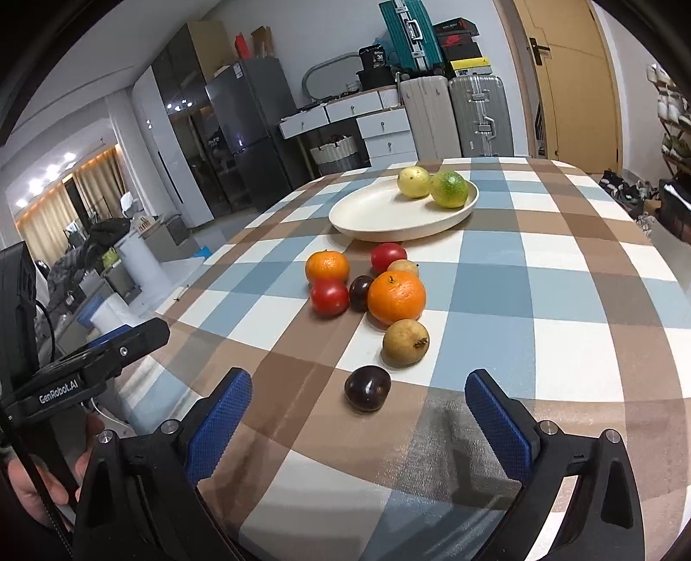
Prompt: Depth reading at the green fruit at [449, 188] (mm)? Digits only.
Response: 289

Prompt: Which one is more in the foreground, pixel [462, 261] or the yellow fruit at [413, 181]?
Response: pixel [462, 261]

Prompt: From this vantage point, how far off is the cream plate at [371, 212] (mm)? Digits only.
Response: 373

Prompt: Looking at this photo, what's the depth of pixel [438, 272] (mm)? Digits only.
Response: 231

